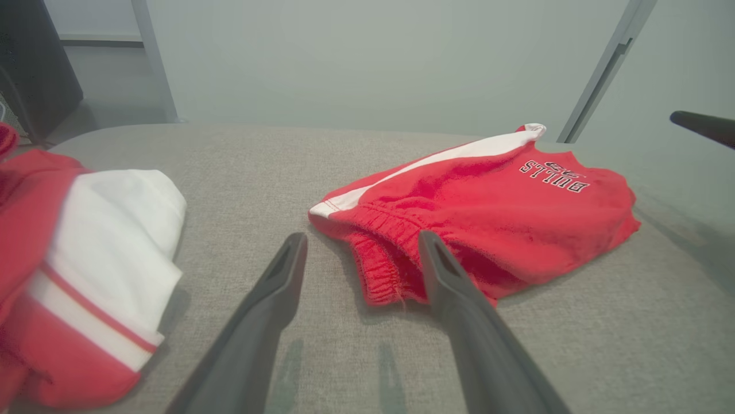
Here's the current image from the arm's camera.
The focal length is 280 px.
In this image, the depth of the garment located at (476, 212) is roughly 16.3 cm.
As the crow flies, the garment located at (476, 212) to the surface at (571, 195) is 13.5 cm.
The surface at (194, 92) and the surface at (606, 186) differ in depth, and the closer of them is the surface at (606, 186).
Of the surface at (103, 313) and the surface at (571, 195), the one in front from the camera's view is the surface at (103, 313).
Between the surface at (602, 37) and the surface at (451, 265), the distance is 81.8 cm.
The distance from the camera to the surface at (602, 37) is 58.7 cm.
